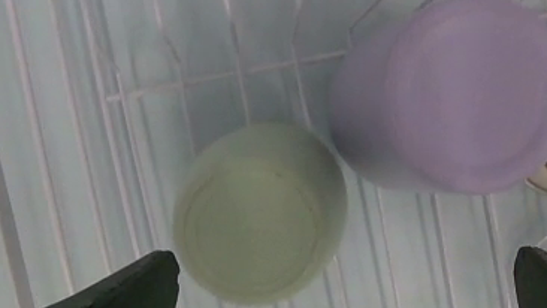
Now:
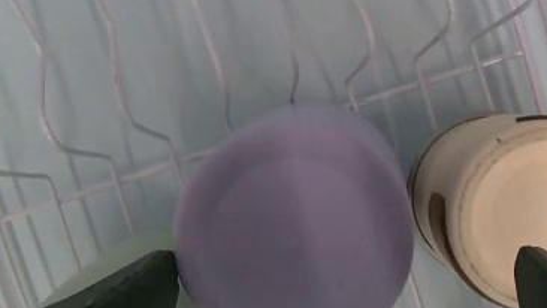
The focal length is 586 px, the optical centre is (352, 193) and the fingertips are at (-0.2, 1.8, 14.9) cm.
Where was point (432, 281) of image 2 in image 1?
[503, 200]
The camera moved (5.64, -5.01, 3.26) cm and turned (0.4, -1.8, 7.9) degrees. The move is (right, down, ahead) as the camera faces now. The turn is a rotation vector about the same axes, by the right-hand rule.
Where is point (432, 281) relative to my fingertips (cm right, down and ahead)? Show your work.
In image 1: (503, 200)
Lens distortion: small
Without the rotation = (503, 200) rotated by (-0.4, 1.8, -7.9) degrees = (523, 182)
Disparity in y = 182 - 281 = -99 px
Pixels from centre = 182 - 193 = -11 px
Depth = (focal length * move down - pixels from centre * move ahead) / disparity = (586 * (-5.01) - (-11) * 3.26) / (-99) = (-2935.86 - (-35.86)) / (-99) = -2900 / (-99) = 29.3 cm
Right of the camera = (x - centre x) * depth / focal length = (432 - 352) * 29.3 / 586 = 4.0 cm
Down from the camera = (y - centre y) * depth / focal length = (281 - 193) * 29.3 / 586 = 4.4 cm
From the fingertips = (right, down, depth) - fingertips = (4.0, 4.4, 29.3) - (-0.2, 1.8, 14.9) = (4.2, 2.6, 14.4) cm
Between the fingers? no
